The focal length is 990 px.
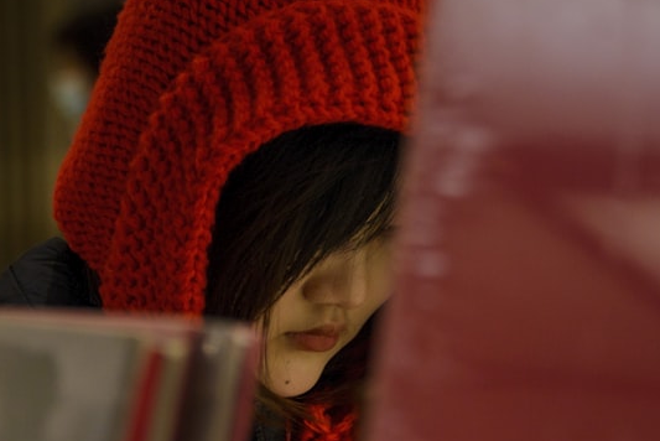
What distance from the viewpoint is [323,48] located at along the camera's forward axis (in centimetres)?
76

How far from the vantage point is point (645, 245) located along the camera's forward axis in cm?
26

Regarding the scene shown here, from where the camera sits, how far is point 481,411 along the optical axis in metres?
0.27

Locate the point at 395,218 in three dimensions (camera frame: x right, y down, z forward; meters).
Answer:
(0.05, 0.00, 0.83)

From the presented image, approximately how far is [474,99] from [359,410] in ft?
2.44

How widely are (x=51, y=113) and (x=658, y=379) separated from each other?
3.47 meters

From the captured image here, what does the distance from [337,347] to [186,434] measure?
1.95ft

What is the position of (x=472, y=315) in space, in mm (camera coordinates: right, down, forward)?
(40, 26, 275)

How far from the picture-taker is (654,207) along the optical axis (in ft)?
0.87

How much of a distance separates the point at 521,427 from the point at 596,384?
0.02 m

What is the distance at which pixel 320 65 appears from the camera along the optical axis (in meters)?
0.75

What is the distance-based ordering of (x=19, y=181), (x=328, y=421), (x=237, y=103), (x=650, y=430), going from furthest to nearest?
(x=19, y=181) → (x=328, y=421) → (x=237, y=103) → (x=650, y=430)

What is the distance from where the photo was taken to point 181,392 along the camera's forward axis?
0.30 m

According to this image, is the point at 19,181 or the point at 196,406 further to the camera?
the point at 19,181

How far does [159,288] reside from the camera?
760 millimetres

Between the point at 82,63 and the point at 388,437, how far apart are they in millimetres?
2480

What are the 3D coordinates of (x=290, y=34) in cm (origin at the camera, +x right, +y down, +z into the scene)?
(-3, -14, 76)

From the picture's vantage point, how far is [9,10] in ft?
11.4

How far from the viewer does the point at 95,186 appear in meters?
0.81

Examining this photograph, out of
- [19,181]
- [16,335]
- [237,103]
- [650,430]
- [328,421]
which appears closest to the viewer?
[650,430]

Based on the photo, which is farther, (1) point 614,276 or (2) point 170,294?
(2) point 170,294

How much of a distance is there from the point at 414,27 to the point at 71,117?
2.91 metres

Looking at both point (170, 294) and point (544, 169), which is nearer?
point (544, 169)
